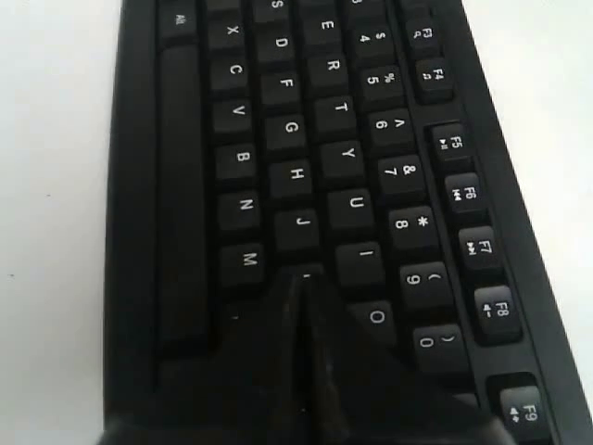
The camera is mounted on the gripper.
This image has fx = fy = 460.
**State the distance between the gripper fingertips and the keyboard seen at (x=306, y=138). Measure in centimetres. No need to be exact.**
7 centimetres.

